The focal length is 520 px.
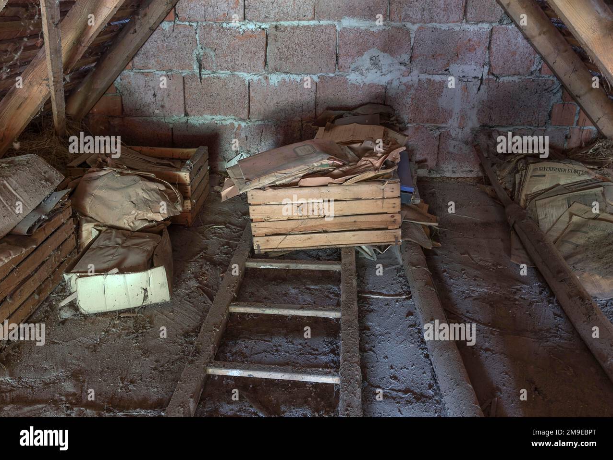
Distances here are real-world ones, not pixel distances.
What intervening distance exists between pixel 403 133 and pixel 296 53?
1.07 meters

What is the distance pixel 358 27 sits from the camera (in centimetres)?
401

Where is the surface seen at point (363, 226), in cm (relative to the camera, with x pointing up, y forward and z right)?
(2, 310, 34)

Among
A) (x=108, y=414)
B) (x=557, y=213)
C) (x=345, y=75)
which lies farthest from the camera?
(x=345, y=75)

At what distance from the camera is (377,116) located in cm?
400

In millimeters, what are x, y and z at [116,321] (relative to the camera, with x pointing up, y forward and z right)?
(-478, 2720, -994)

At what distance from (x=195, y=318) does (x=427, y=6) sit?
2894mm

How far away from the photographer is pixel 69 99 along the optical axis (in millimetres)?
4115

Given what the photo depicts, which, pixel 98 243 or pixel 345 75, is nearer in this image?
pixel 98 243

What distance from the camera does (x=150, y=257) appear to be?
9.45ft

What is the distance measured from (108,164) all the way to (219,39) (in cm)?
143

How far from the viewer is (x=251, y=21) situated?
405cm

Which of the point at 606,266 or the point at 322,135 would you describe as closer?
the point at 606,266

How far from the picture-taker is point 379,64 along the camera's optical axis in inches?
162

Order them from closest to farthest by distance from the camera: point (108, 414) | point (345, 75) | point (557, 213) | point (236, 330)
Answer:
point (108, 414)
point (236, 330)
point (557, 213)
point (345, 75)

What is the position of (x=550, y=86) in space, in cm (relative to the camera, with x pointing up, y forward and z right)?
(115, 415, 196)

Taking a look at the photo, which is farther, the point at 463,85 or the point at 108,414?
the point at 463,85

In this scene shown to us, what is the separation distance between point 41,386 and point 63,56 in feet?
6.93

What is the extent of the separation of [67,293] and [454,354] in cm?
210

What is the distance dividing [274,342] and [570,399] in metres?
1.35

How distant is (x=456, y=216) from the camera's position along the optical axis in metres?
3.87

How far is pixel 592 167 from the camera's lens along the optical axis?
379 centimetres

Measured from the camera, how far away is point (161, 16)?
13.2 feet
